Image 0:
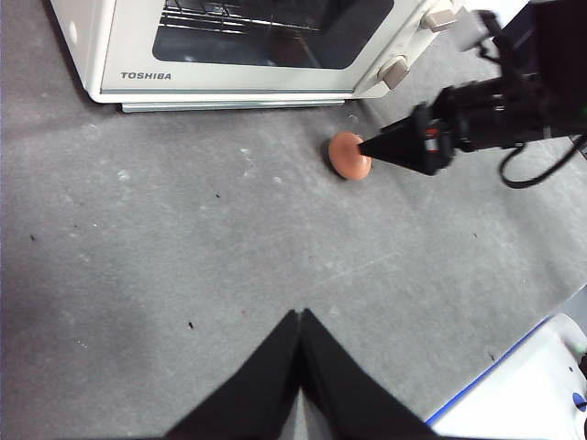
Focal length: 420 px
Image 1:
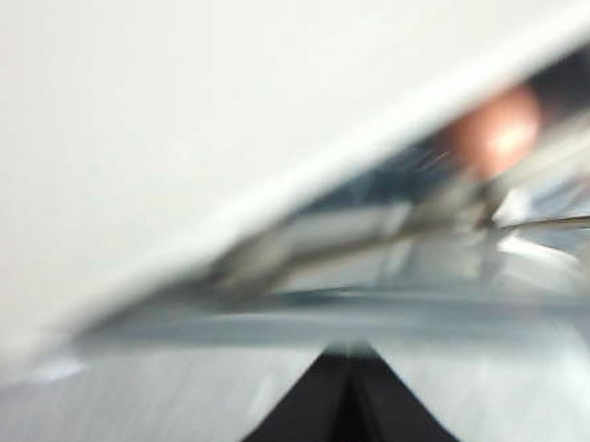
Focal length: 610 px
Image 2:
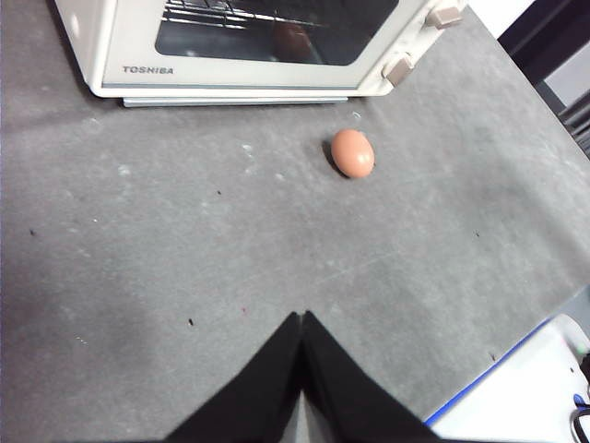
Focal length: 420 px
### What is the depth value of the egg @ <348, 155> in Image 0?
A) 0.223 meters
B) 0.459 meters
B

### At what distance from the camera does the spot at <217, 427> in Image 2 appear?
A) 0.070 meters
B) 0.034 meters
A

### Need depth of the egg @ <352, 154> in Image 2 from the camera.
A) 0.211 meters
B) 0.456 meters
B

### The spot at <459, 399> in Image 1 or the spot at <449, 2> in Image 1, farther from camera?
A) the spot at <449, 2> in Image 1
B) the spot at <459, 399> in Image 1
B

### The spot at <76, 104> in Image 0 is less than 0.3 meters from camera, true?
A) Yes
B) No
B

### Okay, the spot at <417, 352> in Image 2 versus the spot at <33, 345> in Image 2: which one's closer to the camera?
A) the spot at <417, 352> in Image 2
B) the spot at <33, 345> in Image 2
B

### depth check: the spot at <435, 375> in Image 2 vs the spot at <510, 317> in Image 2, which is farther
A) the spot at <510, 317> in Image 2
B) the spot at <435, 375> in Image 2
A

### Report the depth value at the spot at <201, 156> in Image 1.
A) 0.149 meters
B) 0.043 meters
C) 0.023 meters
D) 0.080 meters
A

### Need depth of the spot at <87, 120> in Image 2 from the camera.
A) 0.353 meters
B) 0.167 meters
A

